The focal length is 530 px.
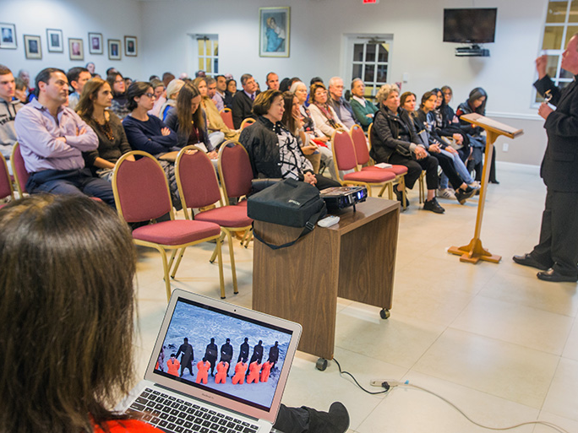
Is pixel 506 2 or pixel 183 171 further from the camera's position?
pixel 506 2

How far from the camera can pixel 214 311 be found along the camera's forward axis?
4.82 feet

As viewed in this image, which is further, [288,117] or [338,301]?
[288,117]

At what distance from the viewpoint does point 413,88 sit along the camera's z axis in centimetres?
909

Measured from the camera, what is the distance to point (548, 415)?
2.15 meters

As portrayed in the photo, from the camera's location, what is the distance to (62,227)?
690mm

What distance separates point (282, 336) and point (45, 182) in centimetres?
262

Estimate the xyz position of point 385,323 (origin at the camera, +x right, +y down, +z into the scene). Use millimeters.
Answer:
(543, 602, 2936)

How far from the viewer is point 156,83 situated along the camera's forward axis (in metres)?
7.64

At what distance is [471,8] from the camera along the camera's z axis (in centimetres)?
809

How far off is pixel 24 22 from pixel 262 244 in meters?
9.62

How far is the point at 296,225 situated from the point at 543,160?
2322mm

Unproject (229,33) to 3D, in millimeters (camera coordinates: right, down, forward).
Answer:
(-1243, -3832, 11005)

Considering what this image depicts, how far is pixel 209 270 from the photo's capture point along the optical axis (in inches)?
144

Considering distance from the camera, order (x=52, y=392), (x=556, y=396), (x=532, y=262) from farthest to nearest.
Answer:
1. (x=532, y=262)
2. (x=556, y=396)
3. (x=52, y=392)

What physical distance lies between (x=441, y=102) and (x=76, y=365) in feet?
23.0

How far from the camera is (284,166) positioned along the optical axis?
388cm

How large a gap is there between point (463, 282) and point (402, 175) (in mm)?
2005

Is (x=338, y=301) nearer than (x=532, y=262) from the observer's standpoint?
Yes

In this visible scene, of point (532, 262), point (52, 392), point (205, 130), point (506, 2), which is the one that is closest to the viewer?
point (52, 392)

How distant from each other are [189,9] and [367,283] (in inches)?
397

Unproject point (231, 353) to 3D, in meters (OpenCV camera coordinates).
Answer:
(-0.16, 0.38, 1.47)

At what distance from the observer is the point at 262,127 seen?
3.84m
